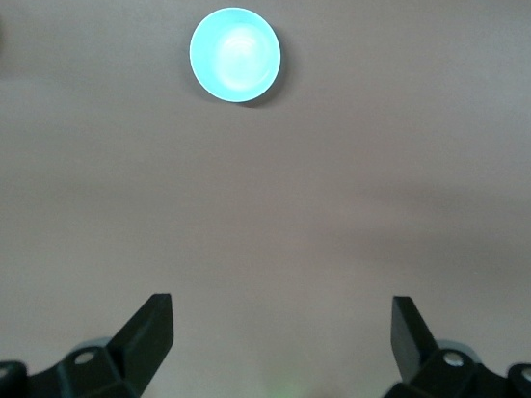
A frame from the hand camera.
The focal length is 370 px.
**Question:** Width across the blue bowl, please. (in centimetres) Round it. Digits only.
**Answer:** 12

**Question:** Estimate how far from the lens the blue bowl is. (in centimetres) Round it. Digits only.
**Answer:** 53

